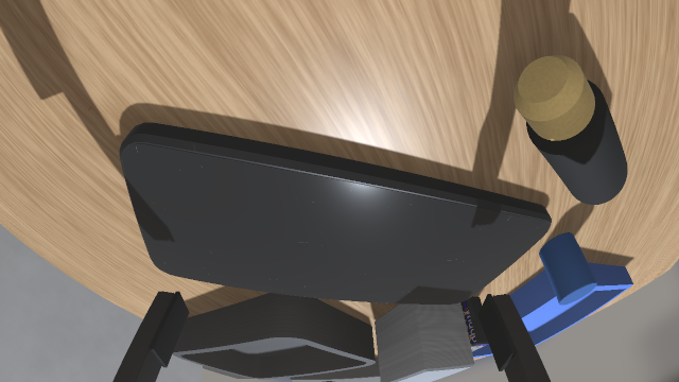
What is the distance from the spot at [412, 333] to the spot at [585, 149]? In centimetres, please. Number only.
11.7

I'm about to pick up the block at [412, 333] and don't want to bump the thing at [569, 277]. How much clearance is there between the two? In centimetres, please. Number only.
5.1

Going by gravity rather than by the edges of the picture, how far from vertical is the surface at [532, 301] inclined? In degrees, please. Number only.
0

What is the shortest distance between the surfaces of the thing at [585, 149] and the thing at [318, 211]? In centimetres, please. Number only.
1.6

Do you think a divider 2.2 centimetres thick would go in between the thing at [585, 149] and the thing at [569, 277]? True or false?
true

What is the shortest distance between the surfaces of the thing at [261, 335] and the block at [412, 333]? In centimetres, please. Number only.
0.6

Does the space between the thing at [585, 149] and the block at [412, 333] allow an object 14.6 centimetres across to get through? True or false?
false

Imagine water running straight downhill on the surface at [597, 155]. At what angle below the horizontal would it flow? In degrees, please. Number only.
1

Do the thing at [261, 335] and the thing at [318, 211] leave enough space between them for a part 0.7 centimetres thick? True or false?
true

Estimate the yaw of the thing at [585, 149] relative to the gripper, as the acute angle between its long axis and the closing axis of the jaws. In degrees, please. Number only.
35

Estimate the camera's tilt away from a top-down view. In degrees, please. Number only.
46

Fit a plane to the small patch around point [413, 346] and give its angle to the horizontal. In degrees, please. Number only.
90

